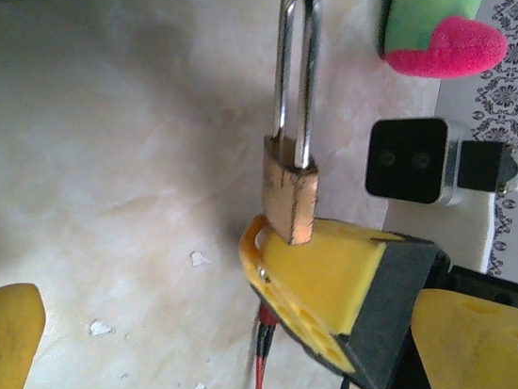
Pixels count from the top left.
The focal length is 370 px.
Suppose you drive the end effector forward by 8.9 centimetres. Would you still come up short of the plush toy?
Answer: yes
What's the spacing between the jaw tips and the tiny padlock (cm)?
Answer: about 3.9 centimetres
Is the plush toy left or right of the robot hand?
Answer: right
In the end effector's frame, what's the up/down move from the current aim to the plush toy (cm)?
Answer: up 4.2 centimetres
